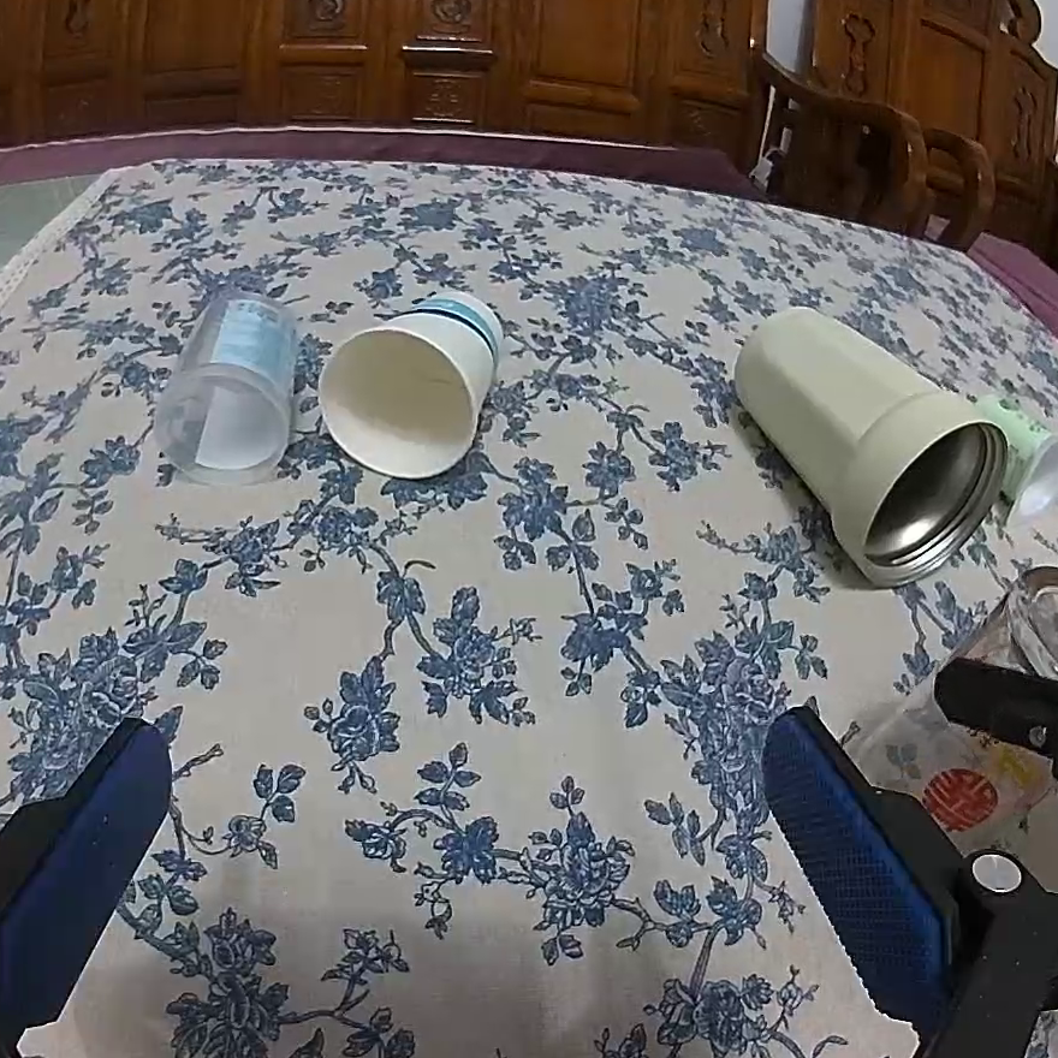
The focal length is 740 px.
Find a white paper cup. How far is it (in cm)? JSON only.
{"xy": [405, 396], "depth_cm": 31.1}
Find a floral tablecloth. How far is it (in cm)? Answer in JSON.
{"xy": [423, 658], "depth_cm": 26.0}
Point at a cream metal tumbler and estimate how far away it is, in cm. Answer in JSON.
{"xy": [868, 447], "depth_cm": 27.3}
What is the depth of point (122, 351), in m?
0.386
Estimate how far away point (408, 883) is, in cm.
19.8
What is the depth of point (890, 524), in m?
0.318
